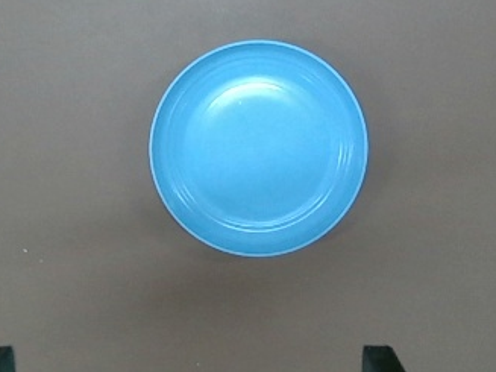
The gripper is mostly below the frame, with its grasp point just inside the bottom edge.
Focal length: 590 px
does the gripper need to shift right to line up with the blue plate at (x=257, y=148)
Yes.
In the approach direction, what's the distance between the fingertips and the blue plate at (x=257, y=148) (cm)?
Approximately 39.0cm.
